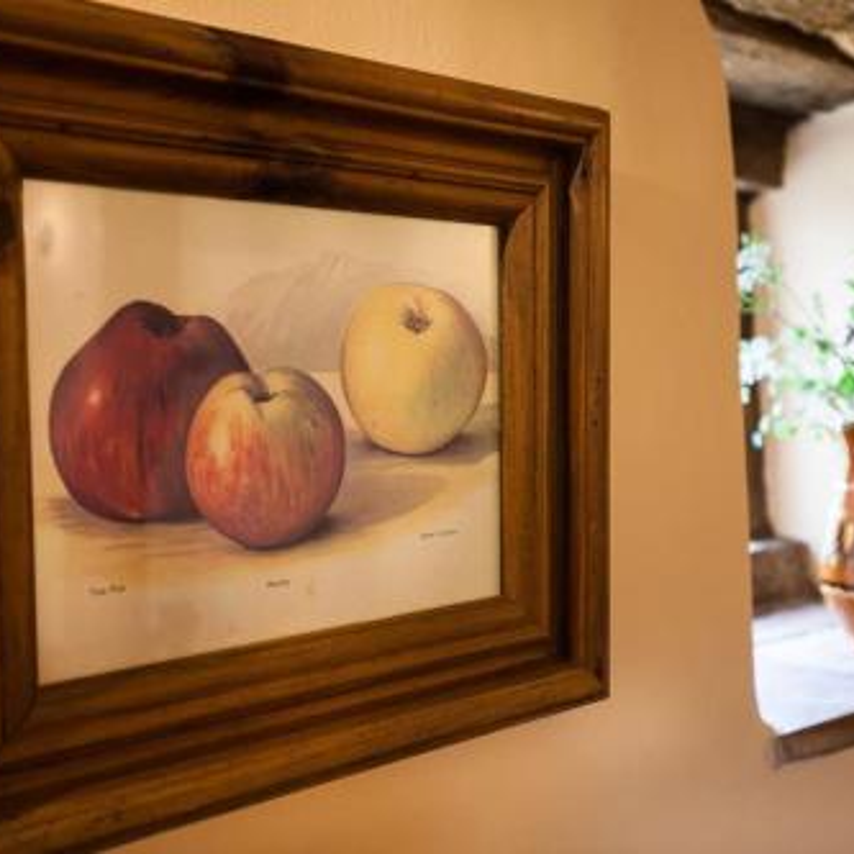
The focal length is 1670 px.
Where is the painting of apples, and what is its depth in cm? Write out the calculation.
Pixel: (255, 421)
Opposite edges: (34, 478), (496, 355)
Span in pixels = sqrt((496 - 34)^2 + (478 - 355)^2) = 478 px
Physical span: about 25.0 cm
Depth = focal length * physical span / span in pixels = 1670 * 25.0 / 478 = 87.3 cm
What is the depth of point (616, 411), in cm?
105.1
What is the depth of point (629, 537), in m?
1.063
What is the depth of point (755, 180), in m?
1.661
